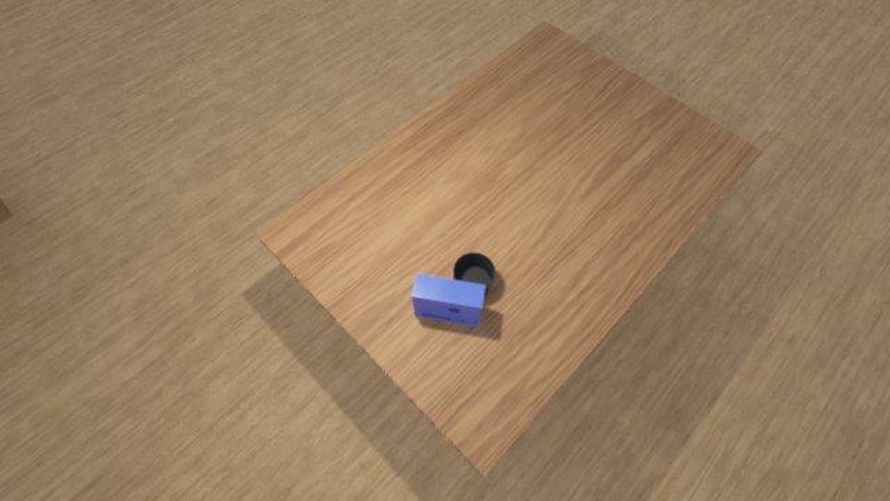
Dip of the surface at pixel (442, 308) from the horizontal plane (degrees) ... 90
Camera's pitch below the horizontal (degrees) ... 63
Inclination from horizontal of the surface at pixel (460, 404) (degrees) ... 0
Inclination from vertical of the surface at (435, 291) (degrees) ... 89
